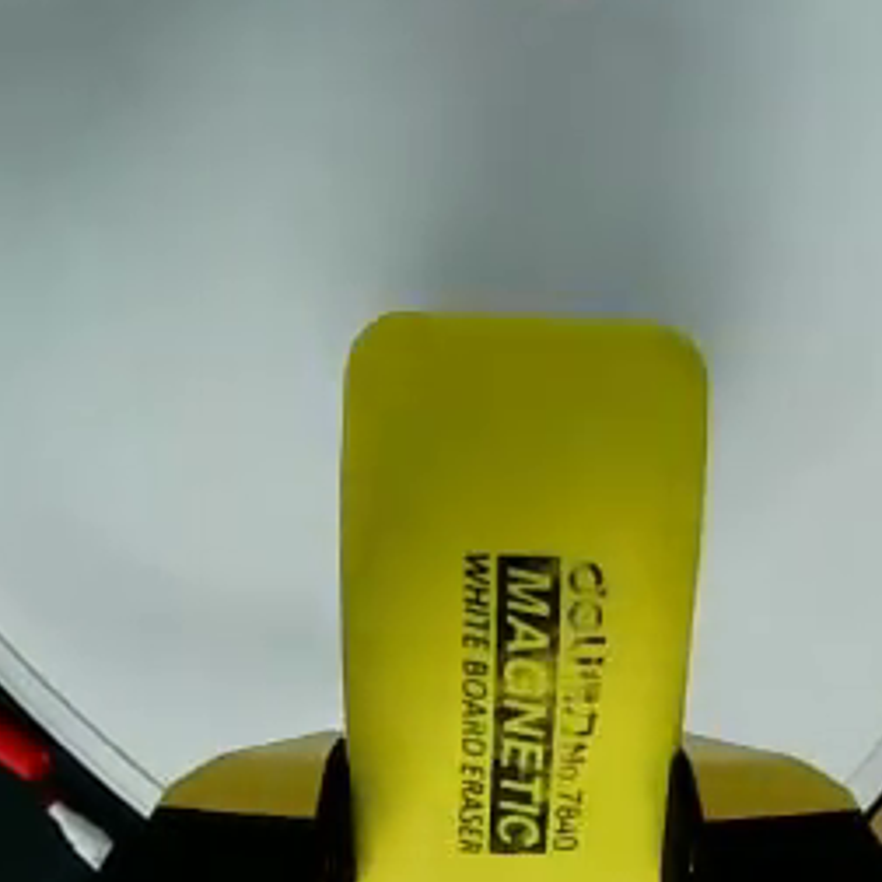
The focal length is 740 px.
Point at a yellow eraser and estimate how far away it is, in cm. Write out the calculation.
Location: (526, 453)
Edge pixels: (344, 658), (687, 658)
Size in pixels = 687 − 344 = 343 px
Physical size ≈ 4.2 cm
Distance = focal length × physical size / size in pixels = 740 × 4.2 / 343 = 9.1 cm
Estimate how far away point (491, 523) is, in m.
0.086
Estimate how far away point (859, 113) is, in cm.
22.3
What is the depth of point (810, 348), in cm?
22.4
